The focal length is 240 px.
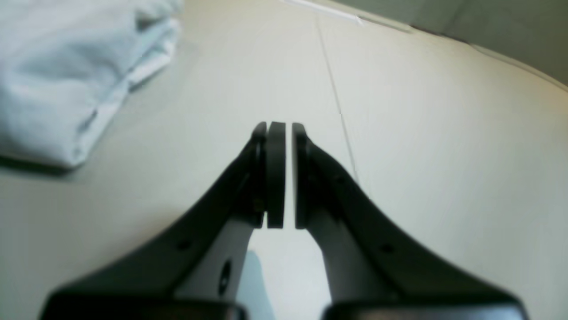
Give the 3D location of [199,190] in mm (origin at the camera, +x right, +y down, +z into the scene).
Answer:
(-68, 24, 194)

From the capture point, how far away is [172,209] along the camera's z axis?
18.0cm

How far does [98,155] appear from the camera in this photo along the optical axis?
0.619 ft

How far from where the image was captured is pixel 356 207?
0.224 ft

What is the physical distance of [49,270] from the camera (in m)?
0.139

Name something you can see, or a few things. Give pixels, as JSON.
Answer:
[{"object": "T-shirt", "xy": [67, 75]}]

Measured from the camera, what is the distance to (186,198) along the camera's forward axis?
0.613 feet

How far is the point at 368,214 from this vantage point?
6.6 centimetres

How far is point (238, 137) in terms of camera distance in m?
0.239

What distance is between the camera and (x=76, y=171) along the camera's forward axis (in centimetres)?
17.7
